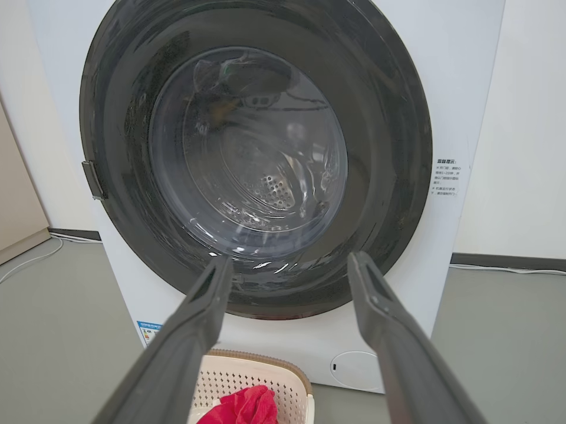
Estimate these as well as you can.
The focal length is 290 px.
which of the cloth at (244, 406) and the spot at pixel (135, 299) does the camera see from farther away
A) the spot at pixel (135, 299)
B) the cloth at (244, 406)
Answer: A
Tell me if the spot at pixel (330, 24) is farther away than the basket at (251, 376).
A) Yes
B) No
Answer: B
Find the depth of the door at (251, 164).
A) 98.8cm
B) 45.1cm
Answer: B
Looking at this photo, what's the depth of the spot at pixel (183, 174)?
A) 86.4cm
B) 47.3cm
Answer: B
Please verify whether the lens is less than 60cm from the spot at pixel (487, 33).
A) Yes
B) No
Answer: A
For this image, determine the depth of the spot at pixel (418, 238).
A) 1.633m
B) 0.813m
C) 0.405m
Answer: C
